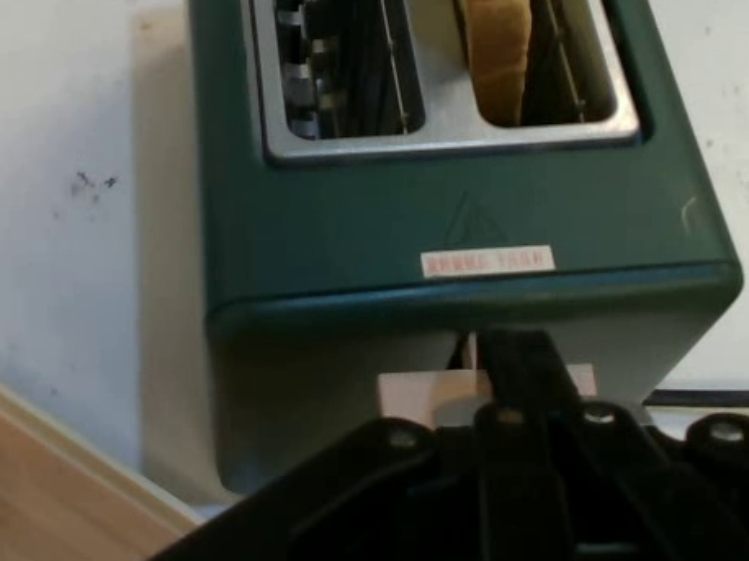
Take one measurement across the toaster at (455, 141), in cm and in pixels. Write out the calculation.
True size ~ 12.3 cm
Edges: (200, 156), (690, 129)
Size in pixels = sqrt((690 - 200)**2 + (156 - 129)**2) = 491 px
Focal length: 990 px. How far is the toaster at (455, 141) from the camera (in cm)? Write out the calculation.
Depth = focal length * true size / size in pixels = 990 * 12.3 / 491 = 24.8 cm
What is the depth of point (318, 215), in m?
0.231
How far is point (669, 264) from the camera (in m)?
0.231
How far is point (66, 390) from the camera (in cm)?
38.3
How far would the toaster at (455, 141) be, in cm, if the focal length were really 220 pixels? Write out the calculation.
Depth = focal length * true size / size in pixels = 220 * 12.3 / 491 = 5.5 cm
